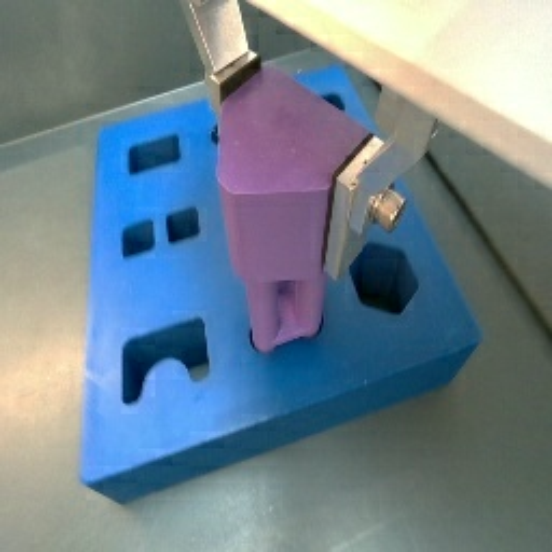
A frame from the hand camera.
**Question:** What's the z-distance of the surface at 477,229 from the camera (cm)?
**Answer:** 27.8cm

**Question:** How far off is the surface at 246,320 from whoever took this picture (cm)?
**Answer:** 20.1cm

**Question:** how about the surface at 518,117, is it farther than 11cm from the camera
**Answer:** No

